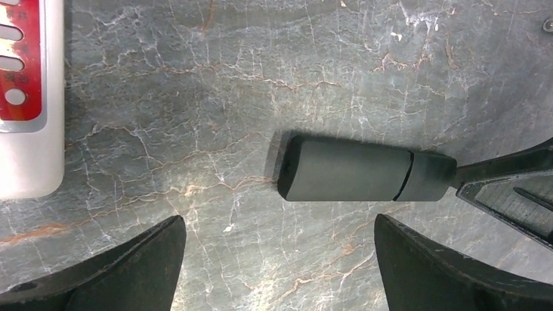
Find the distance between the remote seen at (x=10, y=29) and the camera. about 9.8 cm
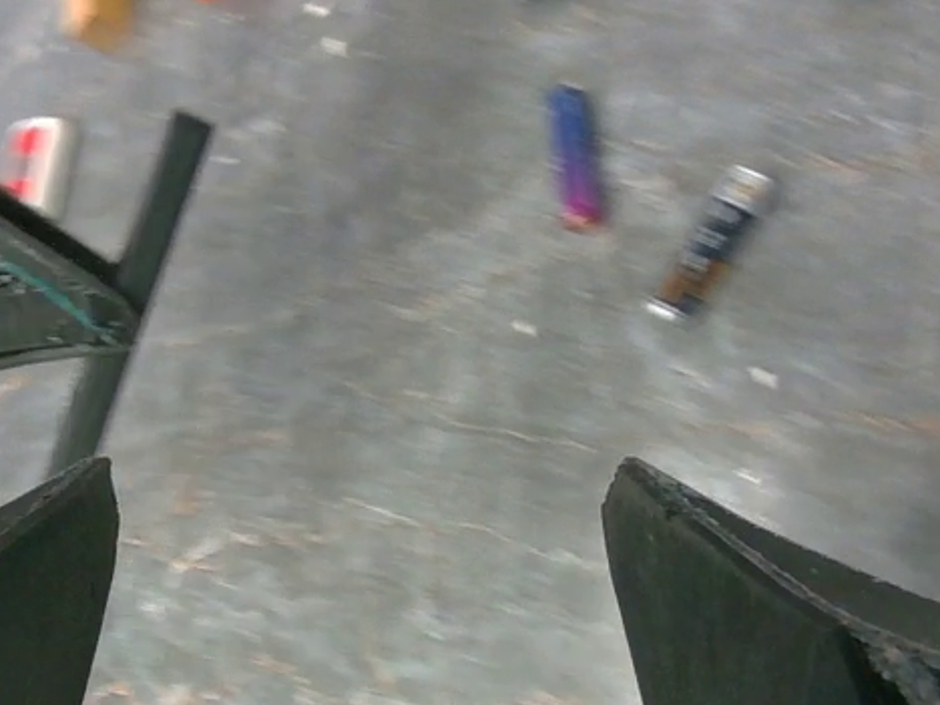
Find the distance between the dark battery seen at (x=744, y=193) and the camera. about 21.1 cm
